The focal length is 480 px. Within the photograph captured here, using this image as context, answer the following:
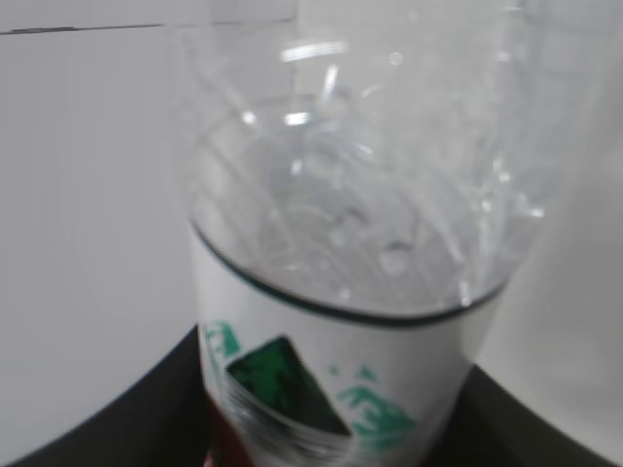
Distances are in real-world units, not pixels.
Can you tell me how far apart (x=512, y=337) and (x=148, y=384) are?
235 mm

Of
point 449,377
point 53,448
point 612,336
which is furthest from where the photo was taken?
point 612,336

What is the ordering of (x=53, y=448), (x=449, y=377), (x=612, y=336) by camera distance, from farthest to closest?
(x=612, y=336)
(x=449, y=377)
(x=53, y=448)

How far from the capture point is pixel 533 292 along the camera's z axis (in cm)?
25.1

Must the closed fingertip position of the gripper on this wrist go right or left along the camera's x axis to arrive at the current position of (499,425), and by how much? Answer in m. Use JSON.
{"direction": "right", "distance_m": 0.028}

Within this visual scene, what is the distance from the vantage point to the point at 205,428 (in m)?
0.10

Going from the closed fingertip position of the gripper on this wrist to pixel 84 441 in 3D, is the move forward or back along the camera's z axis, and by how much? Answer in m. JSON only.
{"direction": "back", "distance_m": 0.051}

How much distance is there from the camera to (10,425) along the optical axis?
28.1 cm

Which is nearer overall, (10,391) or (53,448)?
(53,448)

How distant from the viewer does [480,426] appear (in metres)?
0.08

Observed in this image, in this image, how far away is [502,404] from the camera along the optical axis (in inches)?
3.29

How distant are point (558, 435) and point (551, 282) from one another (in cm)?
18.3

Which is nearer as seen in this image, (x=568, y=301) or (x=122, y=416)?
(x=122, y=416)

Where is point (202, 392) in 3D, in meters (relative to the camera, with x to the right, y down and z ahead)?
(-0.022, 0.035, 0.096)

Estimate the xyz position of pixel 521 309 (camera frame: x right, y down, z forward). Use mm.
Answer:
(114, 50, 261)

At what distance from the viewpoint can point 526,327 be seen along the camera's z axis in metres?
0.26

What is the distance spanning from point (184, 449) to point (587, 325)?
20.4 centimetres

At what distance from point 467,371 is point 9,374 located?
292 mm

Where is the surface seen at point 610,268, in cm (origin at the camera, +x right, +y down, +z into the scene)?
(12.9, 2.2, 20.9)

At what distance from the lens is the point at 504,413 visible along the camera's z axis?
0.263ft

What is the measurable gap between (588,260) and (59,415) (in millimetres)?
303

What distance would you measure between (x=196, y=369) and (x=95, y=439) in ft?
0.08

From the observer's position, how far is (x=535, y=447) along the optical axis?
71 millimetres

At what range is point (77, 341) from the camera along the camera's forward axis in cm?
29.9

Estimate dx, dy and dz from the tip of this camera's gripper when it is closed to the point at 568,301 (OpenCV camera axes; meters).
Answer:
(0.121, 0.008, 0.112)

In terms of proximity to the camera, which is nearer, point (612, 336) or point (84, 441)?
point (84, 441)

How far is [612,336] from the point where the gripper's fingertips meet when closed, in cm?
16.1
